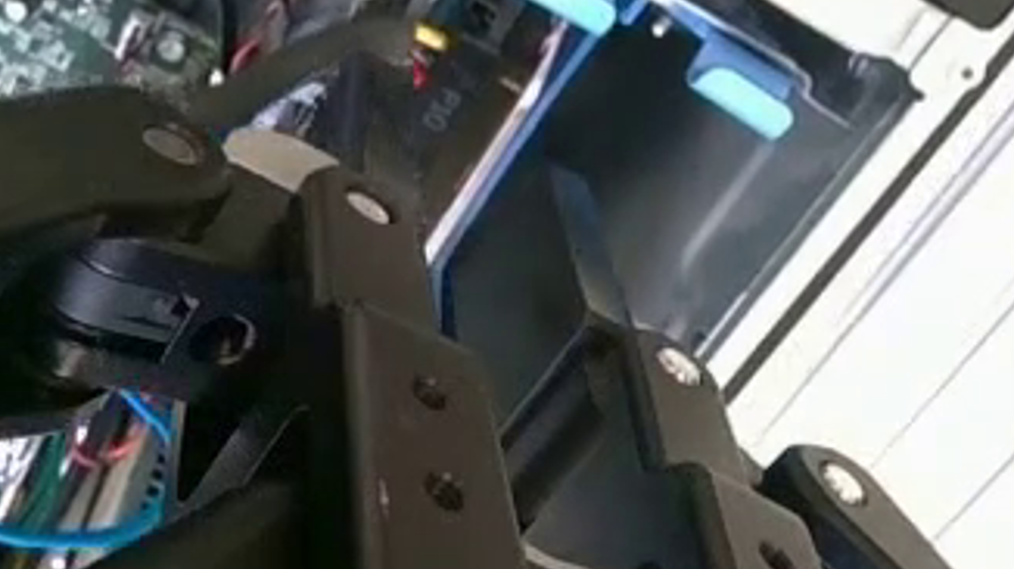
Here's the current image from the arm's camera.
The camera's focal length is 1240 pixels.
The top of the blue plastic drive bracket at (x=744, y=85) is 15cm above the work surface.
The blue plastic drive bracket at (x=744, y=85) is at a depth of 18cm.
